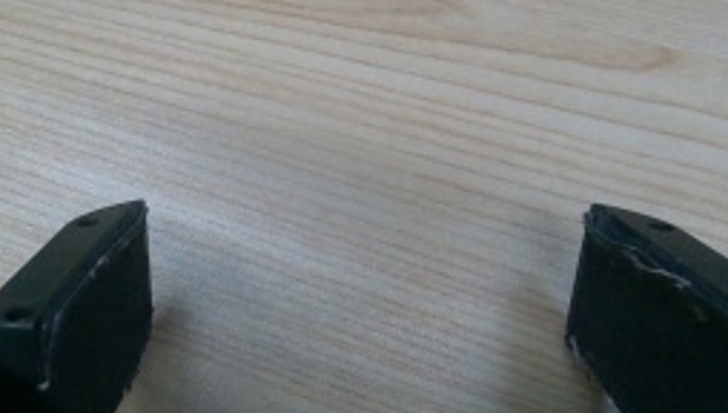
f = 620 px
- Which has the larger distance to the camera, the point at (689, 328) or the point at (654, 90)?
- the point at (654, 90)
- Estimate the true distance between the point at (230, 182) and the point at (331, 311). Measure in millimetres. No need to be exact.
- approx. 31 mm
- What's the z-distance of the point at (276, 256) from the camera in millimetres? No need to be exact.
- approx. 109 mm
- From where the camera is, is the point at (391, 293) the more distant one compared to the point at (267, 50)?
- nope
